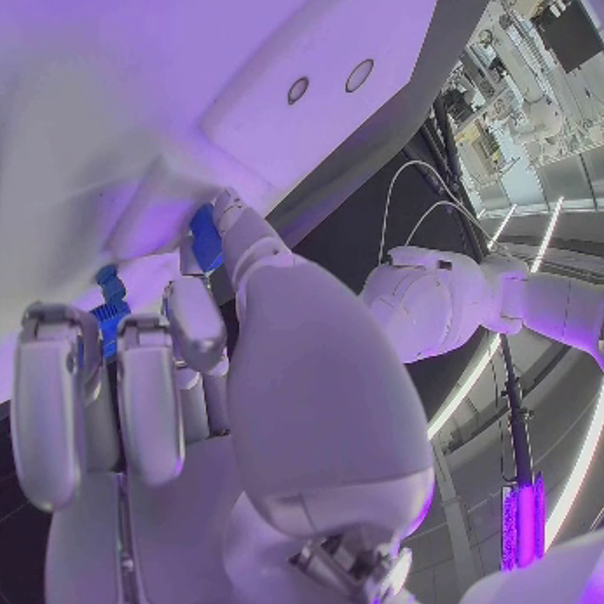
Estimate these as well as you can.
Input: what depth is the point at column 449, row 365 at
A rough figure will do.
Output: roughly 47 in
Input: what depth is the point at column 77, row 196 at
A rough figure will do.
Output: roughly 2 in
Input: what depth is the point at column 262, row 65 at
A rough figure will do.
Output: roughly 3 in
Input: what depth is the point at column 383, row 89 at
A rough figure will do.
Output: roughly 6 in
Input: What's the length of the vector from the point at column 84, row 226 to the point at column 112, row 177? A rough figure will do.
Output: roughly 1 in
